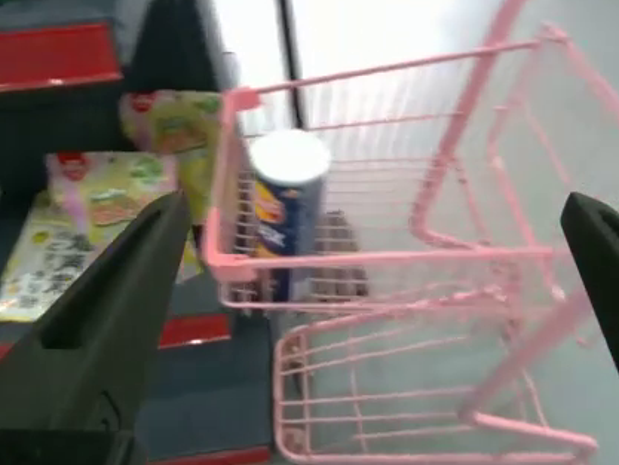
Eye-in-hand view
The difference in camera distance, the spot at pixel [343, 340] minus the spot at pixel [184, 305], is 18.9 in.
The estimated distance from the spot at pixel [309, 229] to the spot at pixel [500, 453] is 30.7 in.
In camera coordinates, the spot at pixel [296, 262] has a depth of 17.8 in.
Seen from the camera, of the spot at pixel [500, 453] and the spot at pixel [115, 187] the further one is the spot at pixel [500, 453].
